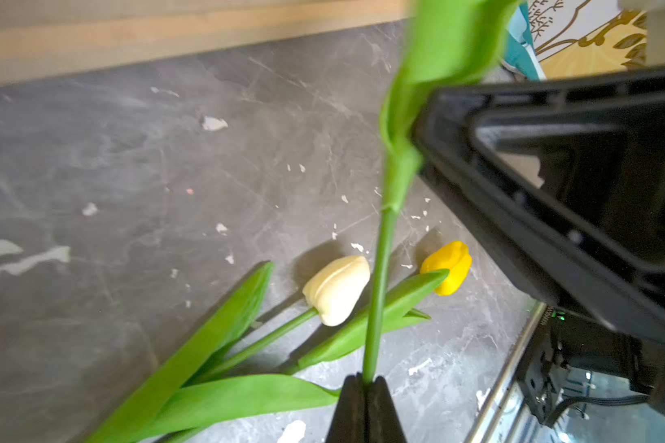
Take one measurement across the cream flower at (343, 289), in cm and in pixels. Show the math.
Real span ≈ 2.9 cm
Edge pixels: (325, 266), (355, 304)
Span in pixels = √((355 − 325)² + (304 − 266)²) = 48 px
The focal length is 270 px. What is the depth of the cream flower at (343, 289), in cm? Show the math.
Distance = focal length × real span ÷ span in pixels = 270 × 2.9 ÷ 48 = 16.3 cm
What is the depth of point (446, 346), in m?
0.25
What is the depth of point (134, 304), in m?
0.13
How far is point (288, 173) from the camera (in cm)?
18.4
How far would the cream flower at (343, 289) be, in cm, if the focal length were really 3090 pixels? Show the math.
Distance = focal length × real span ÷ span in pixels = 3090 × 2.9 ÷ 48 = 186.7 cm
